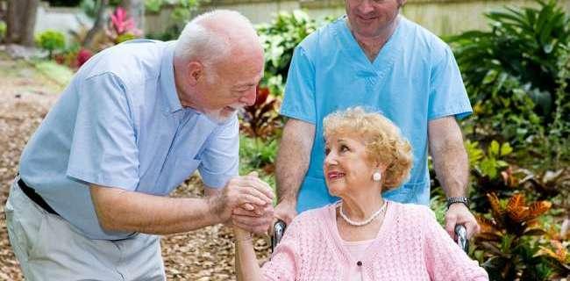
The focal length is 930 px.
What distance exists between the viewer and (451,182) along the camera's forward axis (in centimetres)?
362

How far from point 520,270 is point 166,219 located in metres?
2.73

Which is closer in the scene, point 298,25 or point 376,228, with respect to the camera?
point 376,228

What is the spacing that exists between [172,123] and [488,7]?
9.28 m

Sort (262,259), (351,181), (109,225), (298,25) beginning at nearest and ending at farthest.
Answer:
1. (109,225)
2. (351,181)
3. (262,259)
4. (298,25)

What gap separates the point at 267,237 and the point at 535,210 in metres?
1.80

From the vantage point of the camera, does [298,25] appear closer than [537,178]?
No

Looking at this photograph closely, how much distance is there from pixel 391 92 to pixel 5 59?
62.7 feet

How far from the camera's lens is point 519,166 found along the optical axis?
7984 millimetres

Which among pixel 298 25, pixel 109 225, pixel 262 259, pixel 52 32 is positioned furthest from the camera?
pixel 52 32

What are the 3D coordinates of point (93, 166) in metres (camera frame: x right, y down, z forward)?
(-0.53, 0.07, 2.59)

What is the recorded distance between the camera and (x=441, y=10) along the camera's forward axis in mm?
12391

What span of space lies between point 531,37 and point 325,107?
227 inches

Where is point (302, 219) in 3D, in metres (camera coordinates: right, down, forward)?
(0.06, 0.28, 3.30)

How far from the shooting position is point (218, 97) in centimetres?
270

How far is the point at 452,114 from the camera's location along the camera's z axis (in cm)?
366

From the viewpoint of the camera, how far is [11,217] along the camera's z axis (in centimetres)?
304

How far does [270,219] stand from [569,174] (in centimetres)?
545

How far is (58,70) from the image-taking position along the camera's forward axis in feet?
58.6

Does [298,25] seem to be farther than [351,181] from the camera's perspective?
Yes

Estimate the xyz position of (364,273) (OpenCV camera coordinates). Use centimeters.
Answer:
(27, 45, 312)

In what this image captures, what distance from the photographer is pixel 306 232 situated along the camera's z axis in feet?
10.7

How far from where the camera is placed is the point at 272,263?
3.18m
